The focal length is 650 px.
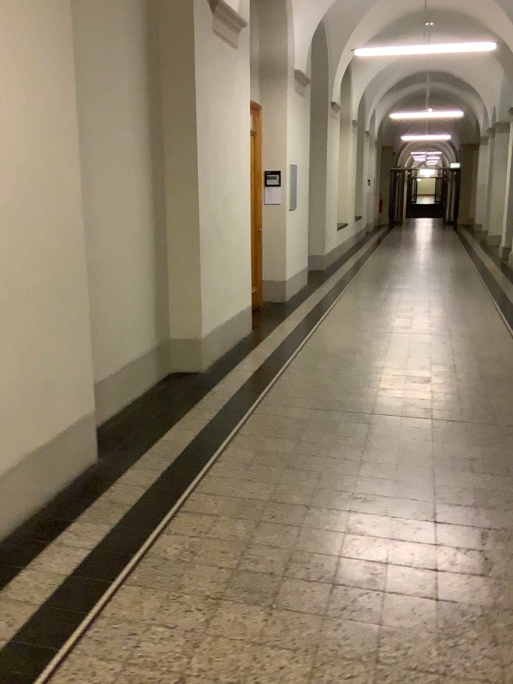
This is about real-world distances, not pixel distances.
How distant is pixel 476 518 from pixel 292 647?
124cm

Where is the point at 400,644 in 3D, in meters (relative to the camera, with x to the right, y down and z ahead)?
(0.49, 1.04, 2.27)

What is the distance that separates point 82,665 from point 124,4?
155 inches

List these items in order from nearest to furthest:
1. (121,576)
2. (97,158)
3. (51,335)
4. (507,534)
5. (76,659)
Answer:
(76,659) → (121,576) → (507,534) → (51,335) → (97,158)

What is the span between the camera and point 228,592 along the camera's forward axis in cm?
256

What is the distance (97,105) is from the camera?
4051 millimetres

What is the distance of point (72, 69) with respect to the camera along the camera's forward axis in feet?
10.6

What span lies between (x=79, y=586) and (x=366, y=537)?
1242 mm

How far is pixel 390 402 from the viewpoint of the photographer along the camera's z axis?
468cm

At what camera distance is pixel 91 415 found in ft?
12.4

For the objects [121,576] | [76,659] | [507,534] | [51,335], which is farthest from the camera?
[51,335]

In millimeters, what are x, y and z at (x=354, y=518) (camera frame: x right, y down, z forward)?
(461, 833, 3099)

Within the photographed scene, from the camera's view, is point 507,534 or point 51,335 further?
point 51,335

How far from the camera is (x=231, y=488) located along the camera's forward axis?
3.42 metres

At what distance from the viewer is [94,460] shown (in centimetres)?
374

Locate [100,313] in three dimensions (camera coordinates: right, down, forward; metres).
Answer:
(-1.01, -0.18, 4.22)

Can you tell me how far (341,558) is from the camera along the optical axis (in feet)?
9.12

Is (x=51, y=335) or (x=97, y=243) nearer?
(x=51, y=335)

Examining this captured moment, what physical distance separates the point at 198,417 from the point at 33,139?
6.94ft

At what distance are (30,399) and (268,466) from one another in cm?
135

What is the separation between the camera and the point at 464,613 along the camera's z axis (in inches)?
95.7

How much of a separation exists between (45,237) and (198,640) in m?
1.92
